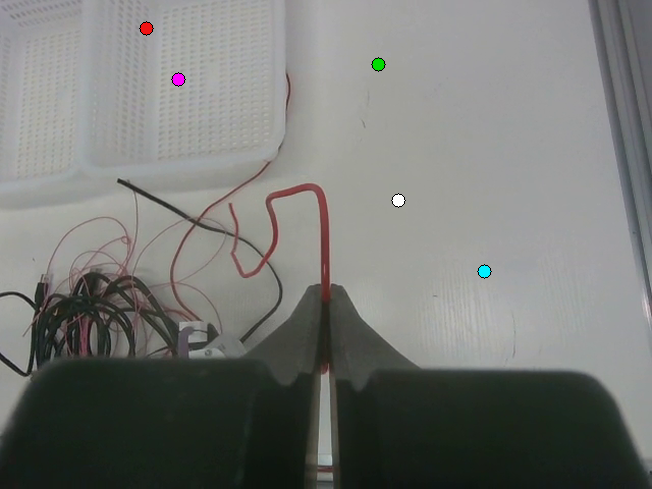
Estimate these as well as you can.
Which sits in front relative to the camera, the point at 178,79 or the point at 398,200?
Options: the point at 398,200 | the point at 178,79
the point at 398,200
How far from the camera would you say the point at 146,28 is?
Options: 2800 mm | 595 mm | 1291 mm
595 mm
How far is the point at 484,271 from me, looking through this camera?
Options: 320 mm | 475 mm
475 mm
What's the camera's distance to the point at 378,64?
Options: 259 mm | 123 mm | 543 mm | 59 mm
543 mm
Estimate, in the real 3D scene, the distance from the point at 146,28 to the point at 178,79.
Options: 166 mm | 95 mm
95 mm
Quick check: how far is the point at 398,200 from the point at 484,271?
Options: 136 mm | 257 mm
136 mm
